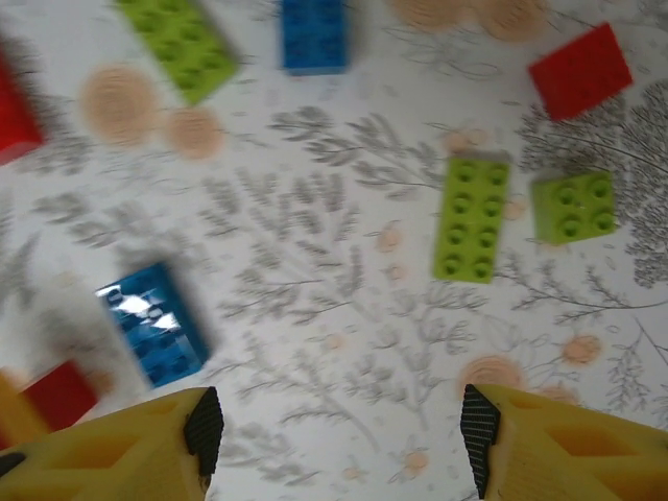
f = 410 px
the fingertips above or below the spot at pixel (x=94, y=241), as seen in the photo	Below.
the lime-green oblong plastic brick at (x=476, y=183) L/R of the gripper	Right.
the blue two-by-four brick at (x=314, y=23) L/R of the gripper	Left.
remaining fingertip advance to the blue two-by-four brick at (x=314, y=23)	14.5 cm.
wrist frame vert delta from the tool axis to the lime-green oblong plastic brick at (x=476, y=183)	Up 1.5 cm.
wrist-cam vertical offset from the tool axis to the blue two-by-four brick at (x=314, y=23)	Up 8.8 cm.
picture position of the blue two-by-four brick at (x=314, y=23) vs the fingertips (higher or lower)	Higher.
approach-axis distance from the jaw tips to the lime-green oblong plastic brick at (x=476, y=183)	13.2 cm.
